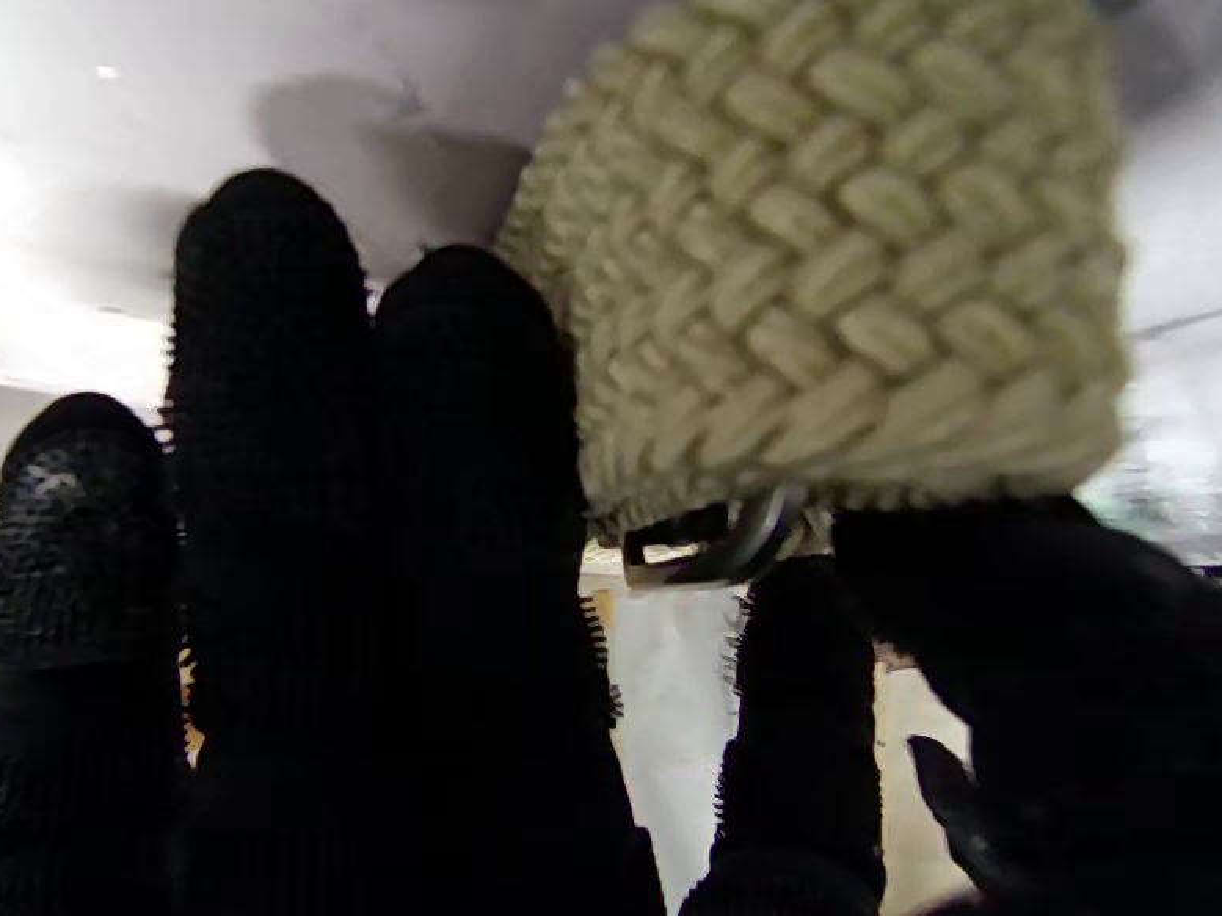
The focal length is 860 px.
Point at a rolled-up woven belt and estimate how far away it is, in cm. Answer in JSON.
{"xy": [811, 240], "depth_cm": 6.0}
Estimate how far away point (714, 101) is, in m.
0.063
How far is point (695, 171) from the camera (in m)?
0.064
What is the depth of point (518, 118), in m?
0.076
